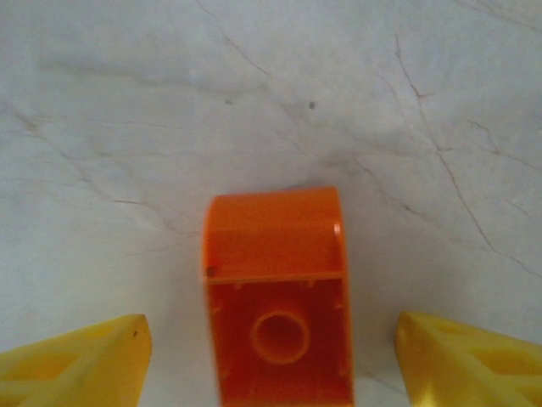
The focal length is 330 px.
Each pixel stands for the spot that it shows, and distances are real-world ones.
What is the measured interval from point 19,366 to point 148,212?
46mm

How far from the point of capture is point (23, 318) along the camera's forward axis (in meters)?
0.11

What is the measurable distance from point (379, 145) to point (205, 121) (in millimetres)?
47

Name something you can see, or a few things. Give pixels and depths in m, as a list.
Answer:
- orange-red lego (277, 297): 0.077 m

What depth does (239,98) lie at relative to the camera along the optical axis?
8.9cm

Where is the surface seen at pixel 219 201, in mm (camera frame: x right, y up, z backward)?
(-13, 0, -85)

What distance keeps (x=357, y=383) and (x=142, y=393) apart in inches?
2.70

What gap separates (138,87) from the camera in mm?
91

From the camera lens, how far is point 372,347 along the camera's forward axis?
96 mm

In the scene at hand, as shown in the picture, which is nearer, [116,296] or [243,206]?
[243,206]

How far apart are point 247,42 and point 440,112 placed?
2.08 inches

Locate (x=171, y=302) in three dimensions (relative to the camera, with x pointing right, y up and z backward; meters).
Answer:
(-0.030, -0.030, -0.100)

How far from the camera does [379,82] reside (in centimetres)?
8.5

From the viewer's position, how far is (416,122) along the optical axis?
0.281ft

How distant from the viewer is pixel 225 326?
0.258 feet

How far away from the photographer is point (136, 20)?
0.09 metres
